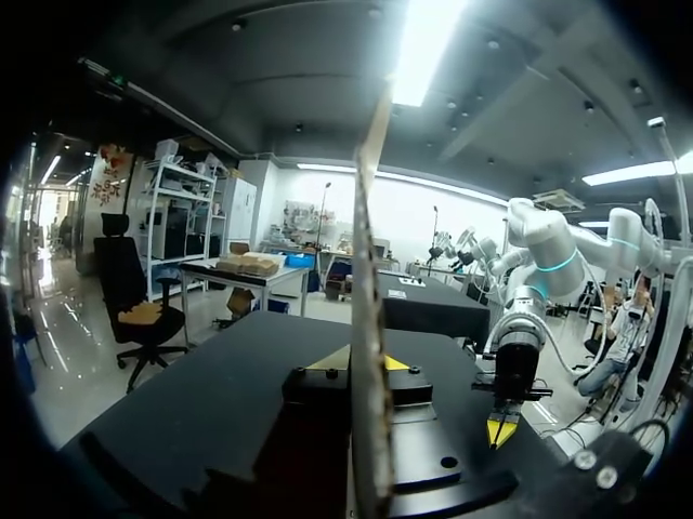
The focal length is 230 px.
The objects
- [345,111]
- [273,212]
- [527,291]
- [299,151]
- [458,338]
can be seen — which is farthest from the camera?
[273,212]

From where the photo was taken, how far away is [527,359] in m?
0.230

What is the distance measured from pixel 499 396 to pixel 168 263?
125.71 inches

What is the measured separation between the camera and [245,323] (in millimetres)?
611

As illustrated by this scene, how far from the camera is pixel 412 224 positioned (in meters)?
4.757

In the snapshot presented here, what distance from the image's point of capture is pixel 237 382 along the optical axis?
1.132ft

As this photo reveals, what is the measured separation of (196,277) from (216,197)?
2593 millimetres

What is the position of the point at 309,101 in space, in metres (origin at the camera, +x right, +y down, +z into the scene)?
(-0.794, -2.776, 2.993)

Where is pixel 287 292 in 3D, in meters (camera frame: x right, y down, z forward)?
(-1.160, 0.423, 3.679)

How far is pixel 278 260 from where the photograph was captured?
1746 millimetres

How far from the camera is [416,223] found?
4.757m

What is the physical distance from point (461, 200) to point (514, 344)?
5.299 m

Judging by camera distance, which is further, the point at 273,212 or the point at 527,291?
the point at 273,212

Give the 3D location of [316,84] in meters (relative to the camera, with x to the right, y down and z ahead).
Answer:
(-0.592, -2.700, 2.523)

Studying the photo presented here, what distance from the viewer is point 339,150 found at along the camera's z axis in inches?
164.30

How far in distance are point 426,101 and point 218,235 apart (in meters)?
3.865

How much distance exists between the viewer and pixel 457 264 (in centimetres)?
148.2

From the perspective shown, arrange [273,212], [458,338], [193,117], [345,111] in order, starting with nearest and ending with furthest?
[458,338] → [193,117] → [345,111] → [273,212]

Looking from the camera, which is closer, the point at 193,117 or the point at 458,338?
the point at 458,338

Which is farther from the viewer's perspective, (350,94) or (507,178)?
(507,178)

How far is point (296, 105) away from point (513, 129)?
367.0 cm

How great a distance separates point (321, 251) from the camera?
14.117ft

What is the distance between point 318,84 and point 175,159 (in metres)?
2.257
